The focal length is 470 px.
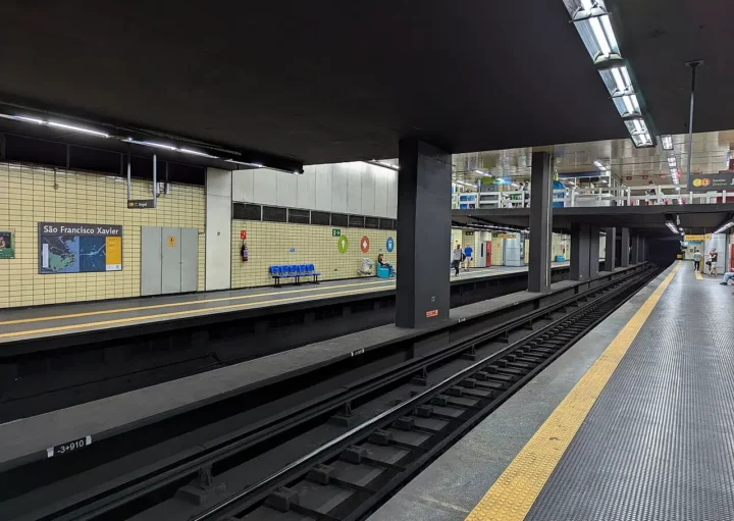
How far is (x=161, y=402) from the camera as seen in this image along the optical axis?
429 centimetres

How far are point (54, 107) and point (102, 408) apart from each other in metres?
3.34

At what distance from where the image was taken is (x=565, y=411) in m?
3.91

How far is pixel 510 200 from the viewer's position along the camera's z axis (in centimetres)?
1608

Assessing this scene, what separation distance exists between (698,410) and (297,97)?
469 centimetres

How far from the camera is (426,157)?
702 centimetres

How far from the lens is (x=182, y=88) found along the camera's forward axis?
14.8 ft

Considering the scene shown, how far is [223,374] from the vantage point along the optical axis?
5184 mm

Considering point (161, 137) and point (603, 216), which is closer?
point (161, 137)

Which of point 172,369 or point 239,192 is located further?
point 239,192

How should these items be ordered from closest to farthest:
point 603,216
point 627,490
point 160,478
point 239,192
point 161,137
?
point 627,490
point 160,478
point 161,137
point 239,192
point 603,216

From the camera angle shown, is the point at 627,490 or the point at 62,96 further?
the point at 62,96

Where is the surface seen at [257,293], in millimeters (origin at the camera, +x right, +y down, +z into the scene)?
(-2660, 792, 11461)

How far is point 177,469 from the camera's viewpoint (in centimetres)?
358

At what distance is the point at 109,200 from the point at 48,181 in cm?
115

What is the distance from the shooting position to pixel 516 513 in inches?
94.4

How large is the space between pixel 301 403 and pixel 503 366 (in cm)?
312

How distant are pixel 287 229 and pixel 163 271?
4550mm

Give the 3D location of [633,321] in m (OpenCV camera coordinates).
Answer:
(4.95, 1.13, 8.76)

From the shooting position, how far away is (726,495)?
263cm

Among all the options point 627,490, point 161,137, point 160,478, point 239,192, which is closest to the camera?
point 627,490

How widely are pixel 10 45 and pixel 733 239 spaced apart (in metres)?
28.3

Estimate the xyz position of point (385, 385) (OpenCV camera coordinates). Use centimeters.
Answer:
(23, 156, 588)
